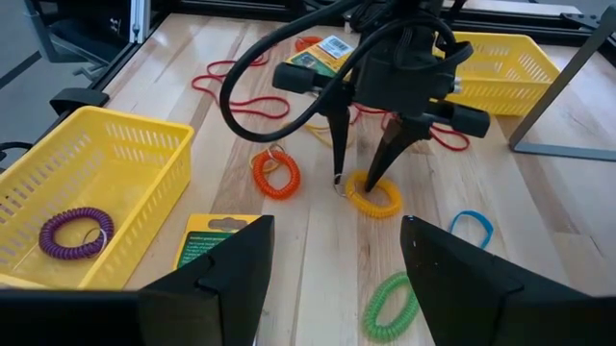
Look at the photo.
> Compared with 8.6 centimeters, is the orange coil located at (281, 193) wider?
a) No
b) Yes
a
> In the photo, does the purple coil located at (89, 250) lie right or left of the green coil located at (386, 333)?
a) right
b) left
b
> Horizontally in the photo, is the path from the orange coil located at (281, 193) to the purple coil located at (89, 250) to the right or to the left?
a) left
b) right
a
